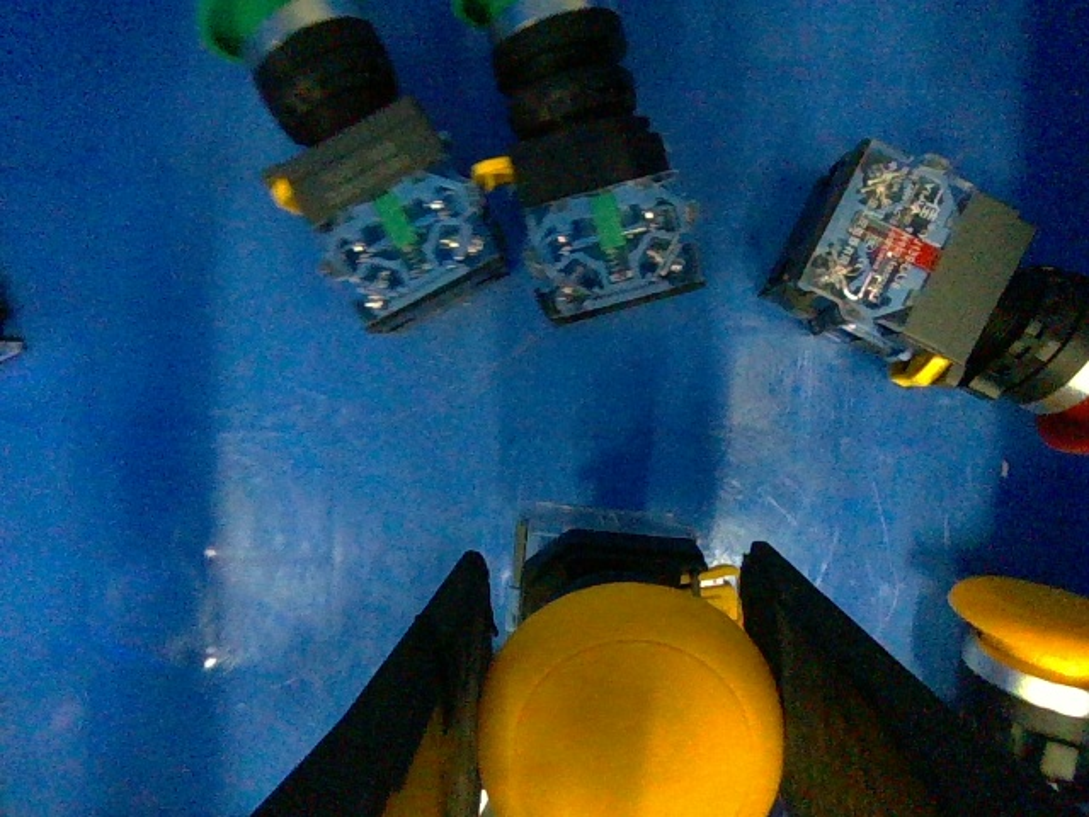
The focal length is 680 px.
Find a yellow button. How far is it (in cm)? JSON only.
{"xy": [630, 724], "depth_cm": 7.9}
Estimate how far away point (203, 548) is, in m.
0.17
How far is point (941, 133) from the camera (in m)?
0.17
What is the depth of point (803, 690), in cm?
8.2
